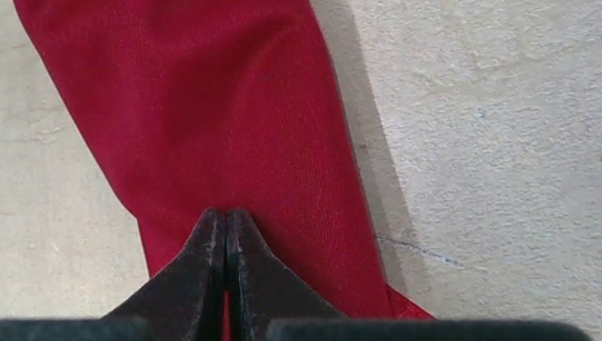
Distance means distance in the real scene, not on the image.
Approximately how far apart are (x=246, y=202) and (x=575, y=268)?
7.5 cm

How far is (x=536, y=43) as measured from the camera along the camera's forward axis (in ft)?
0.405

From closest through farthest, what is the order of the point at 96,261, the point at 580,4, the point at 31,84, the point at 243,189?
1. the point at 580,4
2. the point at 243,189
3. the point at 96,261
4. the point at 31,84

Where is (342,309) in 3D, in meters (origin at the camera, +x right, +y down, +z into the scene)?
(0.009, 0.032, 0.130)

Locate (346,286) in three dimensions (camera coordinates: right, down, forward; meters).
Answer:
(0.010, 0.027, 0.132)

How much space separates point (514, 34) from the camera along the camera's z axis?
126mm

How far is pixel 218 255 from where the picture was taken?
10.9 centimetres

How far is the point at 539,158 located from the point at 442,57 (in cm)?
3.1

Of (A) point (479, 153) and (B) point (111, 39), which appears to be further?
(B) point (111, 39)

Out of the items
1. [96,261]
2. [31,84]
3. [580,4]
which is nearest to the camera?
[580,4]

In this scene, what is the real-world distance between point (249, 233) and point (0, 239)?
16.6 centimetres

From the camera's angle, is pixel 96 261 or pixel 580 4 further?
pixel 96 261

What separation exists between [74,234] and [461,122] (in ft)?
0.479

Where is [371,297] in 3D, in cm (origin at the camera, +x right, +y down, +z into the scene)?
(1.6, 2.9, 13.1)

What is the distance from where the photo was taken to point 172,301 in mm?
83

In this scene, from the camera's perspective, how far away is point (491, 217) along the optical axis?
0.408 ft

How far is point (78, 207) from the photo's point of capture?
204mm

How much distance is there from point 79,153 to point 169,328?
0.154m

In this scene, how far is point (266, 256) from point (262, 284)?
0.049ft

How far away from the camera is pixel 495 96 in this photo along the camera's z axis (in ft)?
0.416

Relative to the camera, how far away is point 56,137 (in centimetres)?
21.8

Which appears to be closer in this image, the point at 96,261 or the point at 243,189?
the point at 243,189

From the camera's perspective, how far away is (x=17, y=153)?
0.767ft
